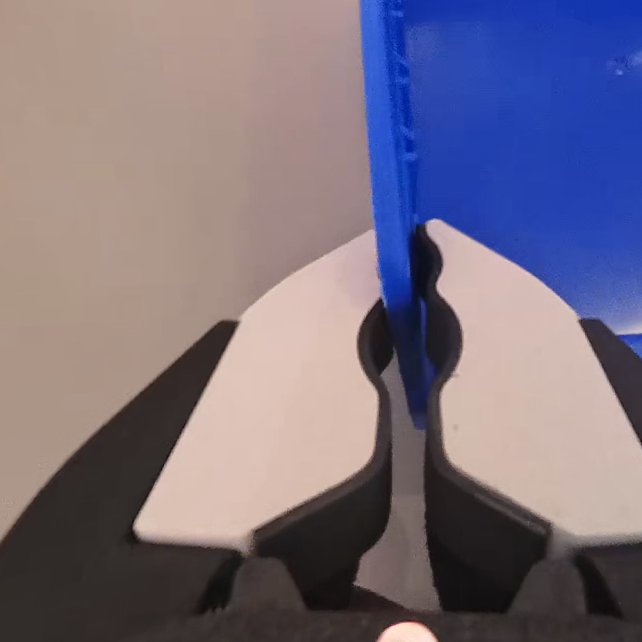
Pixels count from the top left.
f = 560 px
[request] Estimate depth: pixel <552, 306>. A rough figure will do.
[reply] Approx. 9 cm
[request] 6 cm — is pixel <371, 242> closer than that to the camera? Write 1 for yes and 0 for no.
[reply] 0
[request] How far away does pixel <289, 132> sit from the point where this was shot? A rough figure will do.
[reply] Approx. 23 cm
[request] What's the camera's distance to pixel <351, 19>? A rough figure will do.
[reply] Approx. 24 cm
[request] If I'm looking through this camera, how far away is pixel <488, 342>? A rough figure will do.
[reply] Approx. 9 cm
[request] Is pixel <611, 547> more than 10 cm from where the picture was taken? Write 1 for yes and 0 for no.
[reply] 0
